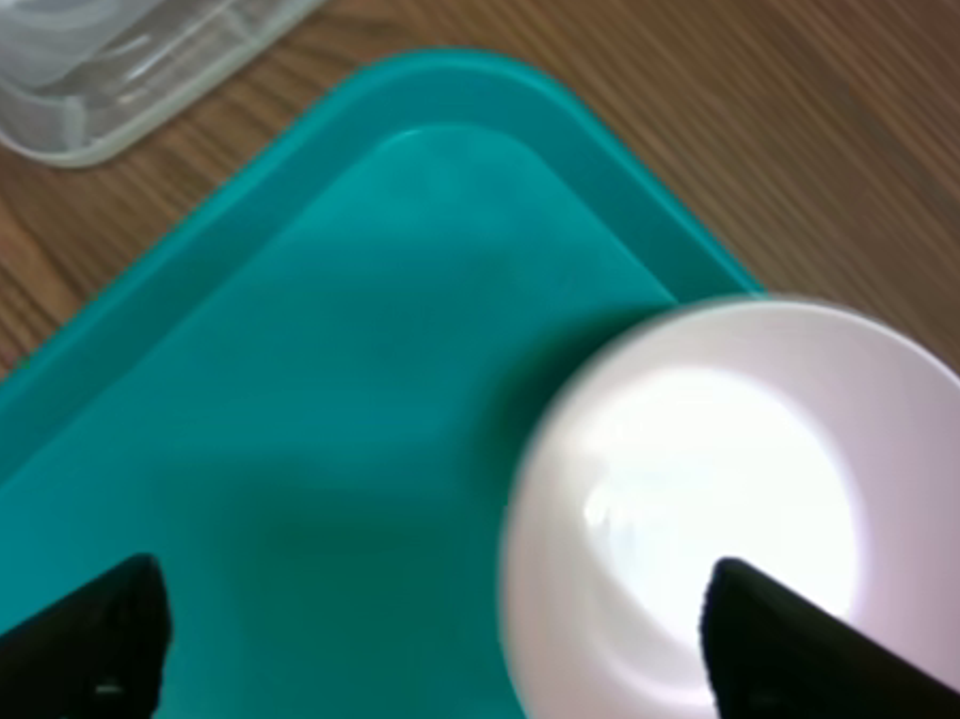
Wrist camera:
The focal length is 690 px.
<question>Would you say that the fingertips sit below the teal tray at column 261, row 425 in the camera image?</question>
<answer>Yes.</answer>
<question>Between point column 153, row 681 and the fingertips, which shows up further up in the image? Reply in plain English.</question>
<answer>In the image, the fingertips appear further up.</answer>
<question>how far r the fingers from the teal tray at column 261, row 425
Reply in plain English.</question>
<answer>The gap from the gripper tips to the teal tray at column 261, row 425 is around 10.8 cm.</answer>
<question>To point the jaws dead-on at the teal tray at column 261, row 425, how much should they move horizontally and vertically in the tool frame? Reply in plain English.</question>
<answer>The in-plane displacement from the gripper axis to the teal tray at column 261, row 425 amounts to 4.8 cm to the left and 3.0 cm down.</answer>
